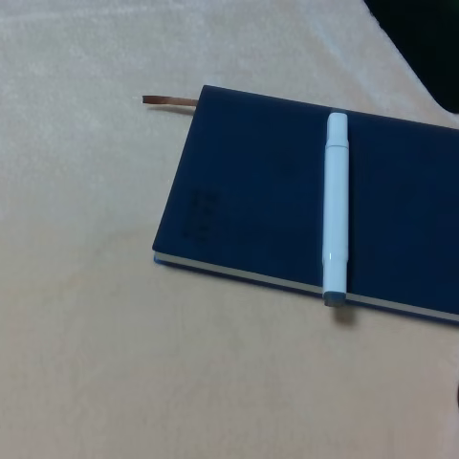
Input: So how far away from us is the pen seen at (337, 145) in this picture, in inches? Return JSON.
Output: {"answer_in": 15.8}
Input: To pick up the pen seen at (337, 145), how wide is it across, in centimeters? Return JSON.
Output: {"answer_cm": 1.6}
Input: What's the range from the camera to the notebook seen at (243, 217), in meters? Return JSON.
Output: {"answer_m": 0.383}
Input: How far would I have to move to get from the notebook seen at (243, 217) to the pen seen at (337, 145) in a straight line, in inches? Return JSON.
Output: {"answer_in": 3.3}
